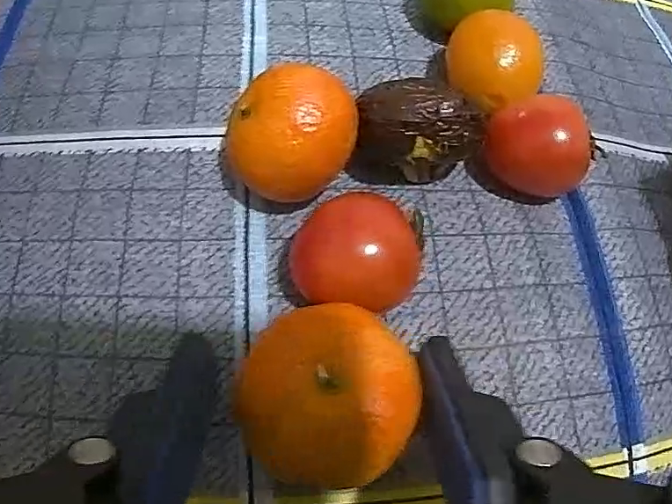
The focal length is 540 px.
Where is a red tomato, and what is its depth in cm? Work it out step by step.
Position in the image: (356, 248)
Opposite edges: (292, 240), (420, 259)
Size in pixels = √((420 - 292)² + (259 - 240)²) = 129 px
Physical size ≈ 3.1 cm
Depth = focal length × physical size / size in pixels = 540 × 3.1 / 129 = 13.0 cm
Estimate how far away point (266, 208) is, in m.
0.155
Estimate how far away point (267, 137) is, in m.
0.134
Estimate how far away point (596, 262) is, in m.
0.152
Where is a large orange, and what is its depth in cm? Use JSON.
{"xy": [327, 395], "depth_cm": 9.7}
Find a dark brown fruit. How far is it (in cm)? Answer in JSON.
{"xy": [420, 129], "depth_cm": 14.0}
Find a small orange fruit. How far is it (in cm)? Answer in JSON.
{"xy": [493, 49], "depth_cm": 16.0}
